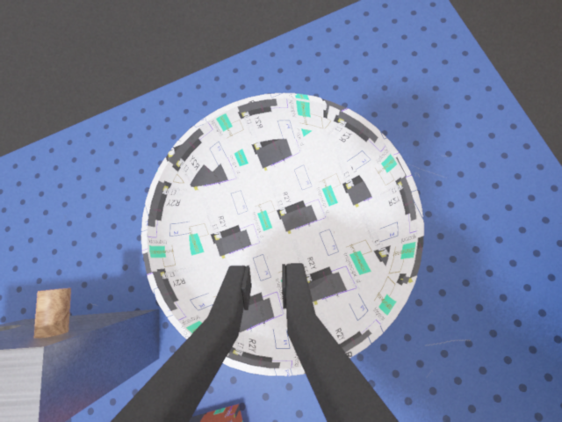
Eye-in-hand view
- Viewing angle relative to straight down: 12°
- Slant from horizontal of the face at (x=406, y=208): 81°
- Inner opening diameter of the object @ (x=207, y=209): 17.1cm
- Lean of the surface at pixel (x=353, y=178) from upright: 52°
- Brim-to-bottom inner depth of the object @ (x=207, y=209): 4.9cm
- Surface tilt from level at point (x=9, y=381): 0°
